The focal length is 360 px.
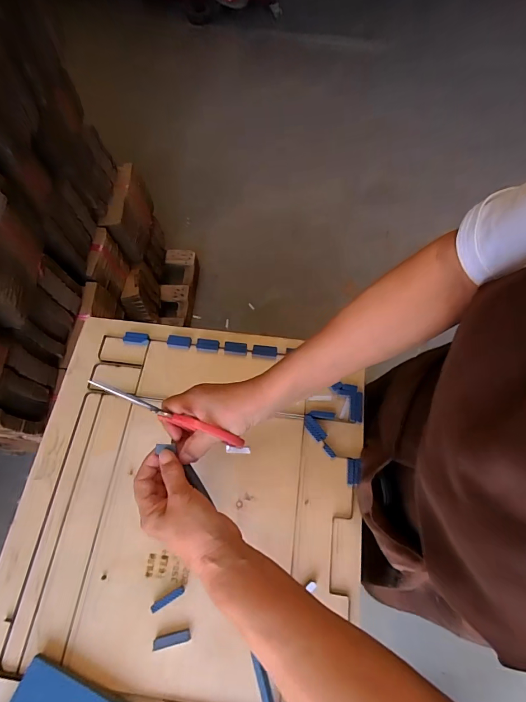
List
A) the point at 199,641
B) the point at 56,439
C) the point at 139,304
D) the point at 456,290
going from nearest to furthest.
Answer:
the point at 456,290, the point at 199,641, the point at 56,439, the point at 139,304

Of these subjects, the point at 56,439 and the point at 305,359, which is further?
the point at 56,439

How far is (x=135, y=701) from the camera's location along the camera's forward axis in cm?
41.9

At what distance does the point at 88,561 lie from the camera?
0.48m

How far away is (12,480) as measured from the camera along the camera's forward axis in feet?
4.42

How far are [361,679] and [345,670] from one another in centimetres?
1.1

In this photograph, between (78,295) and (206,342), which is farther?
(78,295)

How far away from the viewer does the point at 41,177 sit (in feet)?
2.80

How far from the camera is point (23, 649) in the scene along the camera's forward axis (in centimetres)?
44.4

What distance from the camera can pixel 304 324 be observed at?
151.0cm

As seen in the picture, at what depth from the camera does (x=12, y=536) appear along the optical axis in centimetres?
49.0

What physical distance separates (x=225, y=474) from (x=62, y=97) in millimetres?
959

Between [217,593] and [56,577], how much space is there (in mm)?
308

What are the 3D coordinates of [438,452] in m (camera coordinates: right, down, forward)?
(0.132, 0.076, 0.272)

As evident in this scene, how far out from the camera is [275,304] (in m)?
1.51

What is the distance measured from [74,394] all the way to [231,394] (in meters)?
0.32

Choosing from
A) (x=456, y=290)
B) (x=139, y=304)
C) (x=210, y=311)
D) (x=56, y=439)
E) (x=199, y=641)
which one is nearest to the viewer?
(x=456, y=290)

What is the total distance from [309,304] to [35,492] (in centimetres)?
117.6

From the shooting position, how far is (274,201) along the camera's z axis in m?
1.95

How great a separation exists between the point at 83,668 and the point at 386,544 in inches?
15.24

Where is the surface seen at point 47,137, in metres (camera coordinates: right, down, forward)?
(-0.501, -0.496, 0.846)

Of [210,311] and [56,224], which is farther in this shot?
[210,311]

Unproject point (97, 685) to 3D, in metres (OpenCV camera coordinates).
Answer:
(-0.193, 0.389, 0.423)
